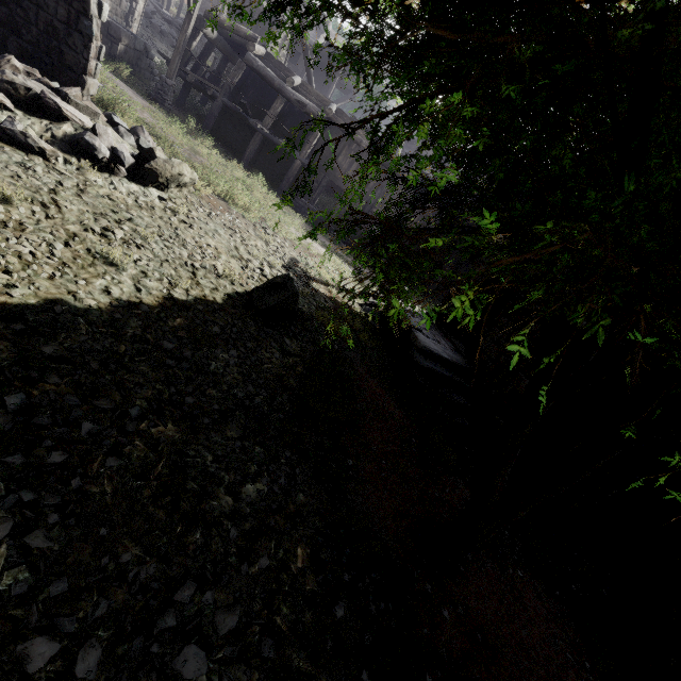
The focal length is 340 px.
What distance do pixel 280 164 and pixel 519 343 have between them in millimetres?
17370

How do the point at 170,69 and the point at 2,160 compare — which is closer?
the point at 2,160

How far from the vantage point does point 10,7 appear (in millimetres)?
7887

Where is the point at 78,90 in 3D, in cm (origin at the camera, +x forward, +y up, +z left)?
(780, 572, 601)

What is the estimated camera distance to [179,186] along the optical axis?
905 centimetres

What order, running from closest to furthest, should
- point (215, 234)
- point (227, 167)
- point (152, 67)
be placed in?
point (215, 234) → point (227, 167) → point (152, 67)

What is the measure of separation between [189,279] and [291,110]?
17207 millimetres

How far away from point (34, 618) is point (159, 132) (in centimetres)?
1407

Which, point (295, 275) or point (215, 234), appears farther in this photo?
point (295, 275)

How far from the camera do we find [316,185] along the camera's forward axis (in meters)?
21.1

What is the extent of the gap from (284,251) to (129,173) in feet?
16.2

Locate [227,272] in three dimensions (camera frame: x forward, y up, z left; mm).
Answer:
(7836, 1555, 2608)

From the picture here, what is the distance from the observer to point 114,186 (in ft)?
24.0

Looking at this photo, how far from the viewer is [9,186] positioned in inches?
212

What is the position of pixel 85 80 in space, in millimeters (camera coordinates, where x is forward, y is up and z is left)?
(8586, 6560, 6426)

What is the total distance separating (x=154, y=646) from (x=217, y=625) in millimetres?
507

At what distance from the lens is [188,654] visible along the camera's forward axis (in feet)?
9.05

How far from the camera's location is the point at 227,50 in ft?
64.3

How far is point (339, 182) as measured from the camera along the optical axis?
2106cm

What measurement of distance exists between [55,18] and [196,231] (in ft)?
19.2

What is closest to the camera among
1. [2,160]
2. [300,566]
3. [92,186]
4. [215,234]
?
[300,566]

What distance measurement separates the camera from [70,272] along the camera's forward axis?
194 inches

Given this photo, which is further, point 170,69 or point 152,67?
point 152,67
